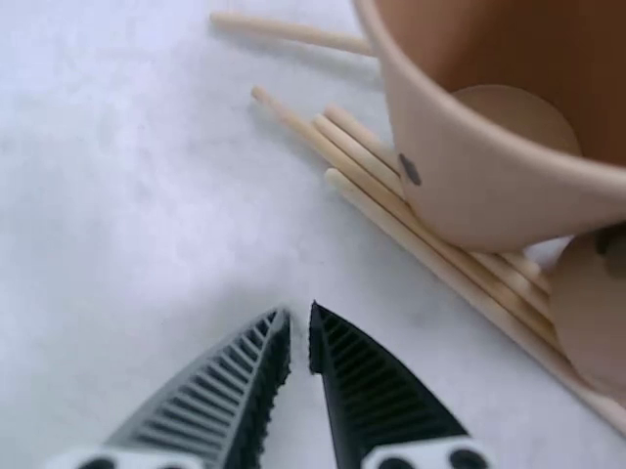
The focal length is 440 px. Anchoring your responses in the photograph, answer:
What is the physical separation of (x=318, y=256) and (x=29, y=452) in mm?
113

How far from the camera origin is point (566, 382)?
12.8 cm

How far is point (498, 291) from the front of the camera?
0.132 metres

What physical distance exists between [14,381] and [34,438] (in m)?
0.020

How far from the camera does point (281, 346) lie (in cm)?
11.7

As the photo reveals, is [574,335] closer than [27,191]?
Yes

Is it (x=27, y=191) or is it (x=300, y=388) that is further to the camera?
(x=27, y=191)

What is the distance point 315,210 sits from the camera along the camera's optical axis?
0.481 feet

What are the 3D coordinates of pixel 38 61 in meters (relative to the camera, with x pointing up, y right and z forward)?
(0.067, -0.106, 0.171)

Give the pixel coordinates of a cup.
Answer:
(489, 148)

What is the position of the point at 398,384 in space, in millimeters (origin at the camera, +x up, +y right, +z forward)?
(-33, 19, 97)

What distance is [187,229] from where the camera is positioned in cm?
15.0

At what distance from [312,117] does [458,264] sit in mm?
69

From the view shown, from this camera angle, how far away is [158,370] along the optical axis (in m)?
0.142

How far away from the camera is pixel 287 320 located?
12.5 centimetres

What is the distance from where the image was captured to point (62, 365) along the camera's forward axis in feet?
0.479

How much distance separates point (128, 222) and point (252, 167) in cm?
4.7

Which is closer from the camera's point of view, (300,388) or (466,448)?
(466,448)
